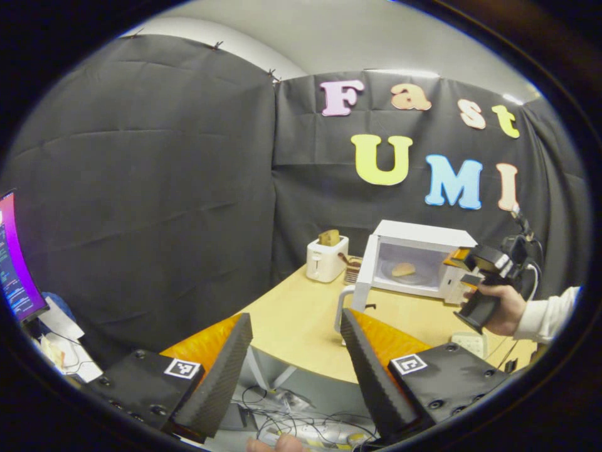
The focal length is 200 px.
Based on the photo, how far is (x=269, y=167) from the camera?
1227 mm

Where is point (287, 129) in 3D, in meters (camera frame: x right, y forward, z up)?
(-0.084, 1.216, 0.749)

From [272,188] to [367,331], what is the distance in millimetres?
1239

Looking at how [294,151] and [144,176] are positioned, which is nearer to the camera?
[144,176]

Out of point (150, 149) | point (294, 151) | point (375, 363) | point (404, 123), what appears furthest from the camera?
point (294, 151)

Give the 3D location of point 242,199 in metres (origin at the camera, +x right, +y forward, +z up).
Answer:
(-0.319, 1.053, 0.163)

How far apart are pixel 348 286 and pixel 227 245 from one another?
743 millimetres

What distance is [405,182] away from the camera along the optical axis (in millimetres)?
1015

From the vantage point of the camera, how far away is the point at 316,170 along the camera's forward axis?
47.21 inches

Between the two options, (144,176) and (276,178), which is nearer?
(144,176)

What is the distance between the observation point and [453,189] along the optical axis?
89.4cm

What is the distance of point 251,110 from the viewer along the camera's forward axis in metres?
1.015

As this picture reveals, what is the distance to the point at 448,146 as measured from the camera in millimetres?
849

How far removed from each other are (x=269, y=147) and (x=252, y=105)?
0.347 meters

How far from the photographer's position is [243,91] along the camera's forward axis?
36.57 inches

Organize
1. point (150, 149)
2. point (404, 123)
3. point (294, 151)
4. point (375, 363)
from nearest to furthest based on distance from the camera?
point (375, 363), point (150, 149), point (404, 123), point (294, 151)

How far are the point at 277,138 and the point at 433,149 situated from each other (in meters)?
1.009

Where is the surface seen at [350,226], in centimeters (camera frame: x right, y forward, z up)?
(29.9, 118.8, -0.2)

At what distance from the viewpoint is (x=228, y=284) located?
3.245 ft

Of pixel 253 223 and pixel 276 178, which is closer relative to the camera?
pixel 253 223

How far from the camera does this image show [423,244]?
62.7 cm

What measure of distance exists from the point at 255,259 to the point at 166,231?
0.598m

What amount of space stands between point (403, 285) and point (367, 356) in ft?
2.427
